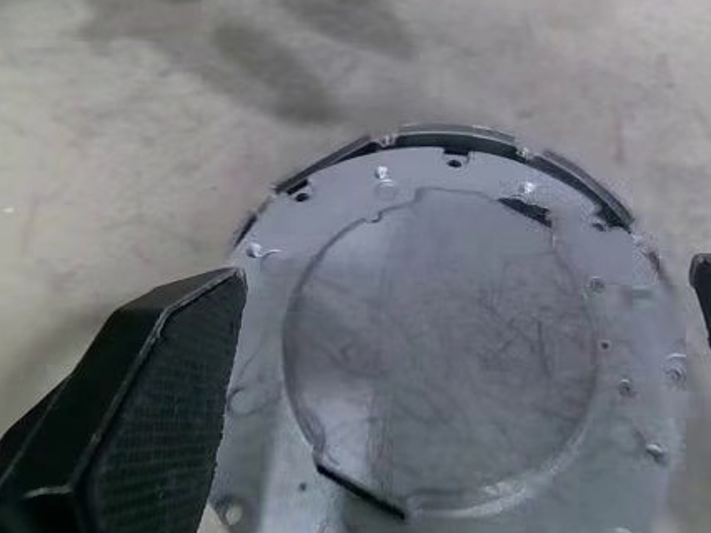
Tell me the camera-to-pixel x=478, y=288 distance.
4.4 inches

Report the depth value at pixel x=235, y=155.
8.1 inches

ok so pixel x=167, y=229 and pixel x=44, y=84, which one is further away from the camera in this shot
Pixel x=44, y=84

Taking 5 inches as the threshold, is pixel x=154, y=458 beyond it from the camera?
No

